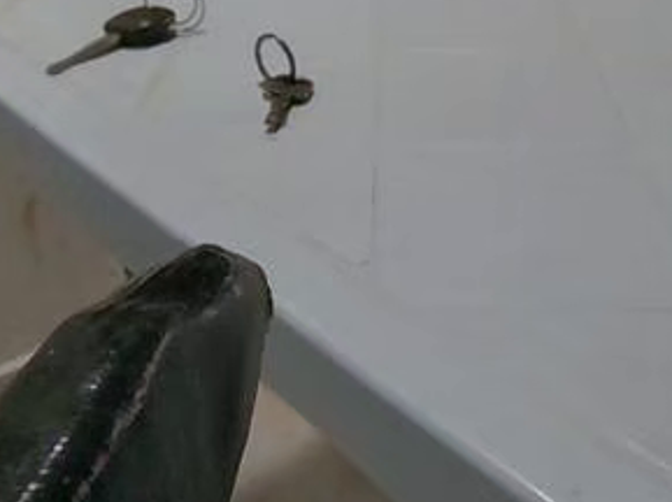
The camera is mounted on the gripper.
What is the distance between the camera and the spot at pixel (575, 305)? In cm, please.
29.5 cm
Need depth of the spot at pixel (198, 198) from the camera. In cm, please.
37.0 cm
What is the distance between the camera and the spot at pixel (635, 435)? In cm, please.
24.6 cm
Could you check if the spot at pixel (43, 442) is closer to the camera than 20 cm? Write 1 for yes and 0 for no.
1
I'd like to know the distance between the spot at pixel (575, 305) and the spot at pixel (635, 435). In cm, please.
5.9 cm
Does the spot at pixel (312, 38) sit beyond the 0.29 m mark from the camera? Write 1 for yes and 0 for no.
1
